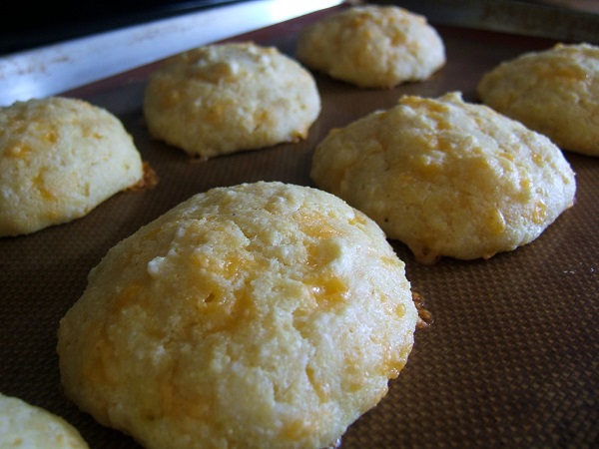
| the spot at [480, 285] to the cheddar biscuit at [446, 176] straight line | 3.1 centimetres |
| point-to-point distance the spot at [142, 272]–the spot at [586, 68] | 16.7 centimetres |
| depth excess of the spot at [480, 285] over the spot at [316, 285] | 3.4 centimetres |
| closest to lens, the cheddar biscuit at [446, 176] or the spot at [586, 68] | the cheddar biscuit at [446, 176] |
